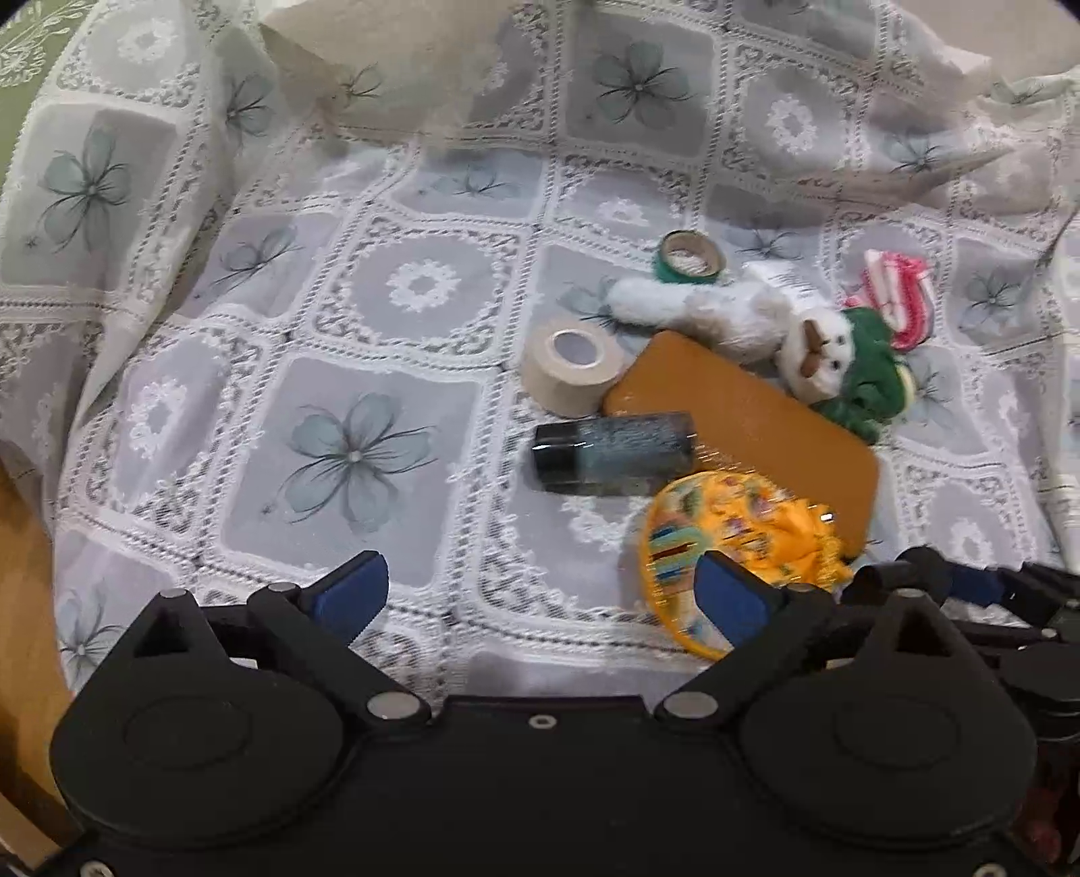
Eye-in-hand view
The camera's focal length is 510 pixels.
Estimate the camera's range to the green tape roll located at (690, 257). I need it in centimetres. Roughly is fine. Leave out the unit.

33

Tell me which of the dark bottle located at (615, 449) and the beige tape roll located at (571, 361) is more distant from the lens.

beige tape roll

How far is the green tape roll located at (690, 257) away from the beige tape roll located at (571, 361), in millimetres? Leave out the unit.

161

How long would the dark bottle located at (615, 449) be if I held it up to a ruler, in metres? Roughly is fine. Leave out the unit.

0.07

